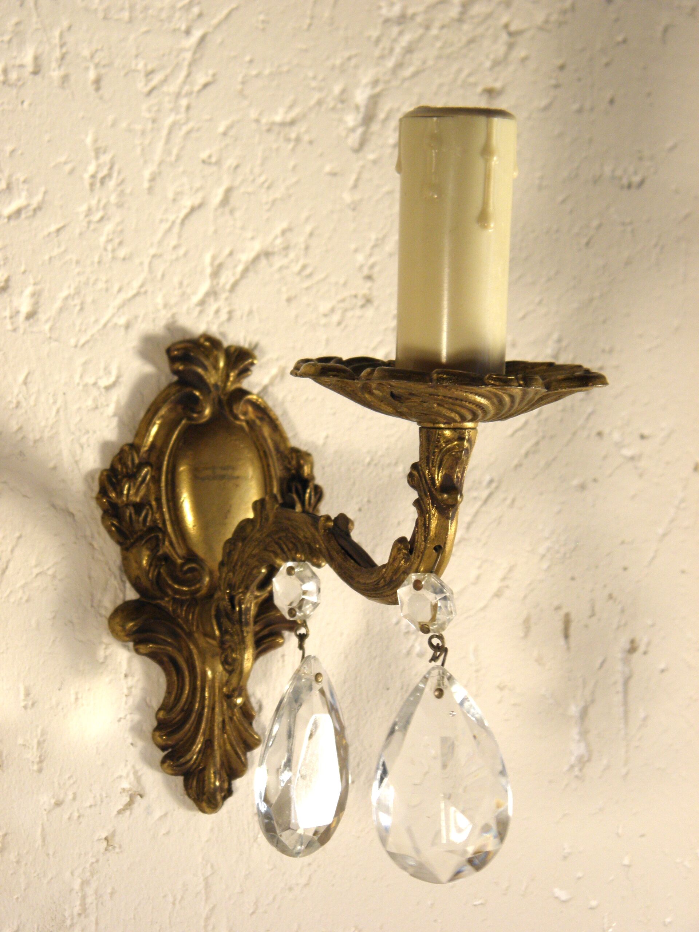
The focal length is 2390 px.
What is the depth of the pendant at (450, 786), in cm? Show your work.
Opposite edges: (429, 669), (479, 870)
Real size ≈ 4.7 cm
Apparent size = √((479 - 429)² + (870 - 669)²) = 207 px
Distance from the camera = focal length · real size / apparent size = 2390 · 4.7 / 207 = 54.3 cm
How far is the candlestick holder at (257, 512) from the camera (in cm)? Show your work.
Opposite edges: (605, 377), (195, 806)
Real size ≈ 13.8 cm
Apparent size = √((605 - 195)² + (806 - 377)²) = 593 px
Distance from the camera = focal length · real size / apparent size = 2390 · 13.8 / 593 = 55.6 cm
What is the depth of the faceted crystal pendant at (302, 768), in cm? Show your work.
Opposite edges: (304, 657), (304, 856)
Real size ≈ 4.8 cm
Apparent size = 856 - 657 = 199 px
Distance from the camera = focal length · real size / apparent size = 2390 · 4.8 / 199 = 57.6 cm
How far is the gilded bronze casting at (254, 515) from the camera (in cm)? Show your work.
Opposite edges: (599, 374), (193, 802)
Real size ≈ 13.8 cm
Apparent size = √((599 - 193)² + (802 - 374)²) = 590 px
Distance from the camera = focal length · real size / apparent size = 2390 · 13.8 / 590 = 55.9 cm
